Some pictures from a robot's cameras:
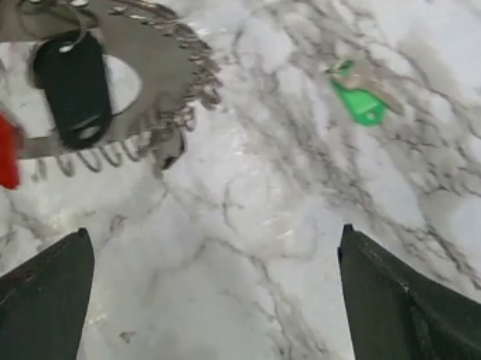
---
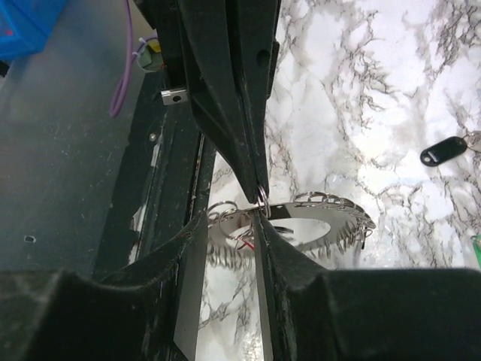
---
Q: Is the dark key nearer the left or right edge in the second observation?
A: Right
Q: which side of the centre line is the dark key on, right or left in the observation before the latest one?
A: Left
